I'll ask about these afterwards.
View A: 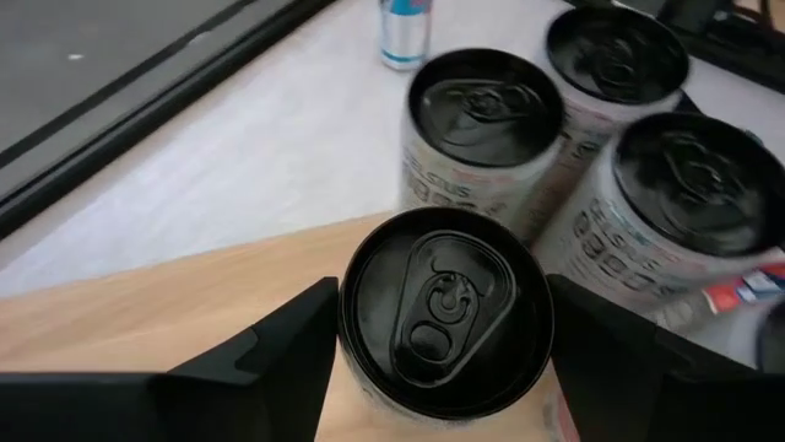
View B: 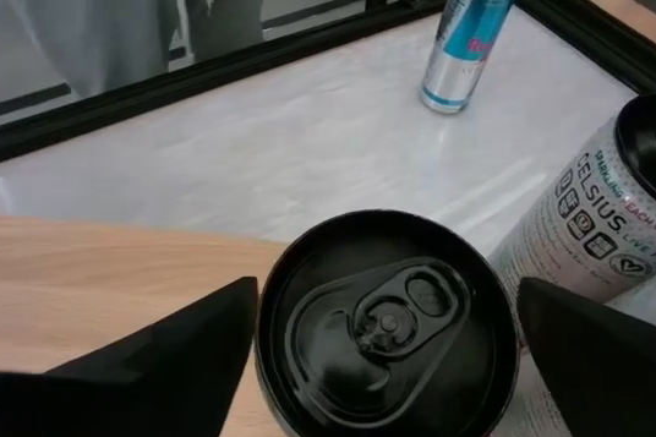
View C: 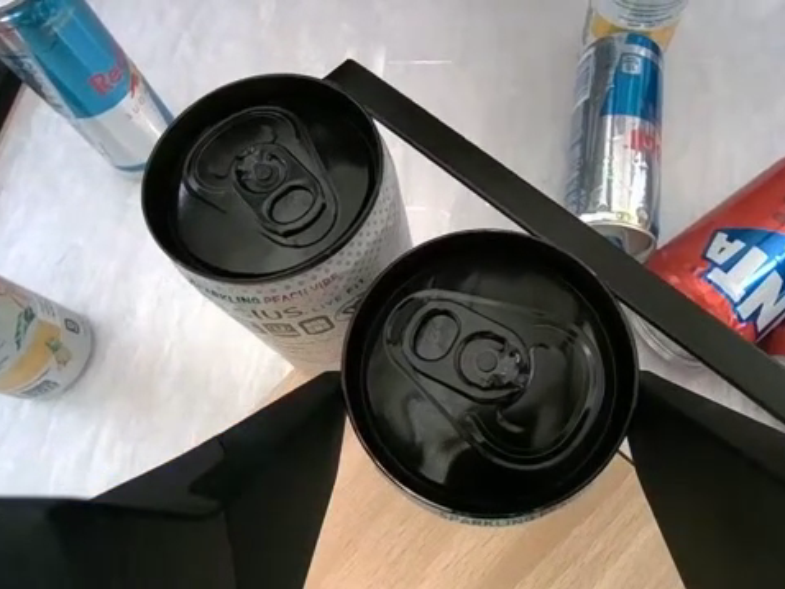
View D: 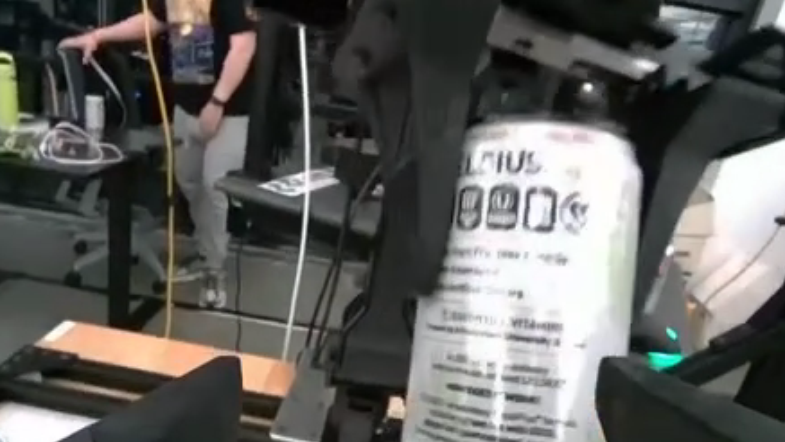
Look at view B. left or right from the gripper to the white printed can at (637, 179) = right
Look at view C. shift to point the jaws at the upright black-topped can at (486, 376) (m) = right by 0.000 / up by 0.009
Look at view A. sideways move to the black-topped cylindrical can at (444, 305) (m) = right by 0.002
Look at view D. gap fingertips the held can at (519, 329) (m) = 0.042
